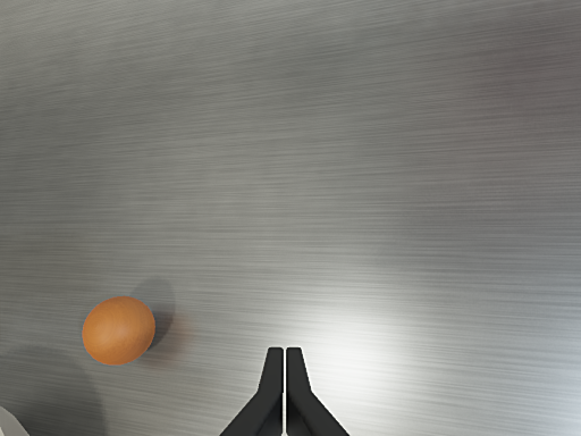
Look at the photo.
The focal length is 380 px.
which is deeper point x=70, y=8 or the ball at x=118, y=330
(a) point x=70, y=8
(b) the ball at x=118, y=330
a

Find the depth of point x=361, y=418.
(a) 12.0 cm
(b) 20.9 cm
b

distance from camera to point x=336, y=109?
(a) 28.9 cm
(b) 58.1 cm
a

